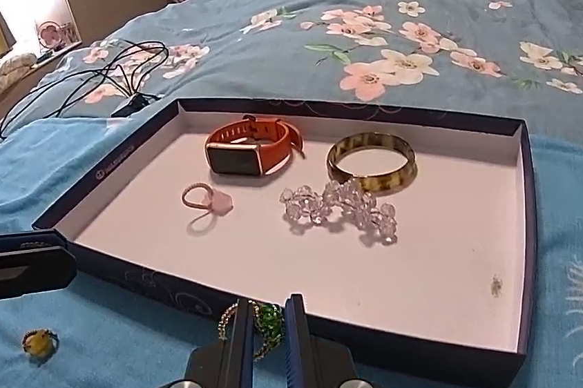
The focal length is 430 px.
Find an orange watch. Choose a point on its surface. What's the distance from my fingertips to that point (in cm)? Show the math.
Where the fingertips would meet: at (269, 324), depth ≈ 12.9 cm
Orange watch: at (234, 148), depth ≈ 29.5 cm
Ahead = object depth − fingertip depth = 29.5 − 12.9 = 16.6 cm
Right of the fingertips ≈ -2.3 cm
Down from the fingertips ≈ -7.8 cm
Total distance = √(ahead² + right² + down²) = √(16.6² + (-2.3)² + (-7.8)²) = 18.5 cm
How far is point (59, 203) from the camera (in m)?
0.28
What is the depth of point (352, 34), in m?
0.63
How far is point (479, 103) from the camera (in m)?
0.45
